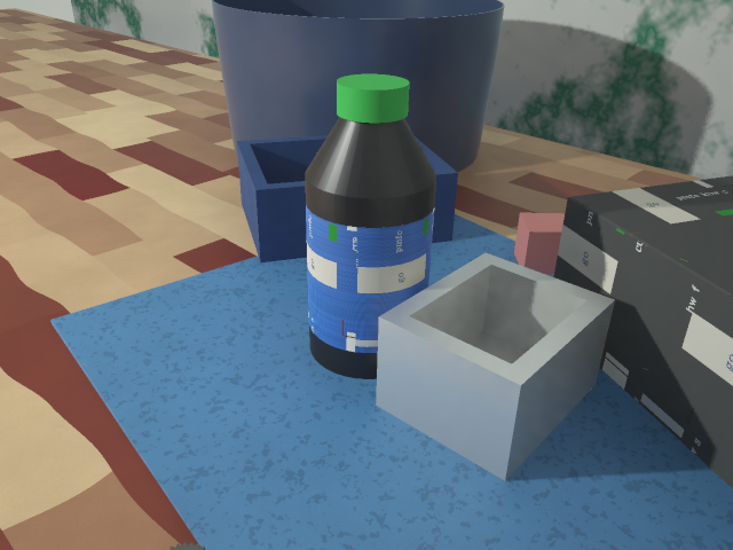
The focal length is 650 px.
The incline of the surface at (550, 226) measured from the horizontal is 1 degree.
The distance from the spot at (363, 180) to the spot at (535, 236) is 16cm.
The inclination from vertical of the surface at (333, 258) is 0 degrees.
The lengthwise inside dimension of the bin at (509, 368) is 6cm.
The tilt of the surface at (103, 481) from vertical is 90 degrees.
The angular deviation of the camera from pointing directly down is 61 degrees.
